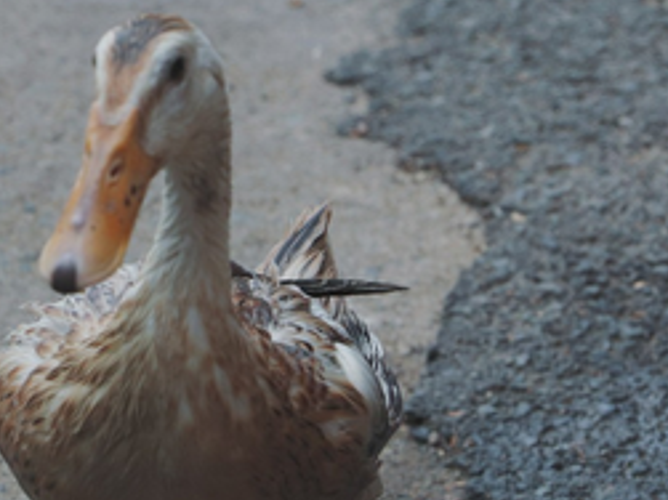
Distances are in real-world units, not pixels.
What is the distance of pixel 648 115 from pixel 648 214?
0.37 meters

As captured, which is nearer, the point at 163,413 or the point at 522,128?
the point at 163,413

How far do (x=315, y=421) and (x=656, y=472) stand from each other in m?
0.80

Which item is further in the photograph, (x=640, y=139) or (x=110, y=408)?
(x=640, y=139)

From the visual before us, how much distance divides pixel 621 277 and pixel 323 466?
1147mm

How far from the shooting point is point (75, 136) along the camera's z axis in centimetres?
363

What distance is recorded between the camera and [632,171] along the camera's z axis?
3.38 metres

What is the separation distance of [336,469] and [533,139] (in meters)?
1.51

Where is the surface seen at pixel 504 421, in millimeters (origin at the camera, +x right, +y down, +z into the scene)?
(286, 287, 2787)

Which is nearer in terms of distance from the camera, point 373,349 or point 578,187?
point 373,349

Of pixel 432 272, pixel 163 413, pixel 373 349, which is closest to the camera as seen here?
pixel 163 413

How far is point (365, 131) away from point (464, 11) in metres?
0.54

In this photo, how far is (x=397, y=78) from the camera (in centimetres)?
372

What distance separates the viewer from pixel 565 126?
11.6 feet

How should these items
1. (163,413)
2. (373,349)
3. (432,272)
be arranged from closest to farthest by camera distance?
(163,413) → (373,349) → (432,272)

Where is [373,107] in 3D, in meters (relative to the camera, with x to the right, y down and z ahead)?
(0.09, -0.31, 3.64)

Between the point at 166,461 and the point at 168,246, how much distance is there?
0.25 m

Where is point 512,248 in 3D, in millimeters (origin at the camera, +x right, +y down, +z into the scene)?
(343, -2, 3172)

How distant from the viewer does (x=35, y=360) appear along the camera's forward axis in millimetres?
2160

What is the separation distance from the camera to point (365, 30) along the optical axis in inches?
154

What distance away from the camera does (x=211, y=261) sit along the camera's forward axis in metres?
1.98

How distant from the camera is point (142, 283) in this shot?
1.98m

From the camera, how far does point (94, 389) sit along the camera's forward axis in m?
1.97
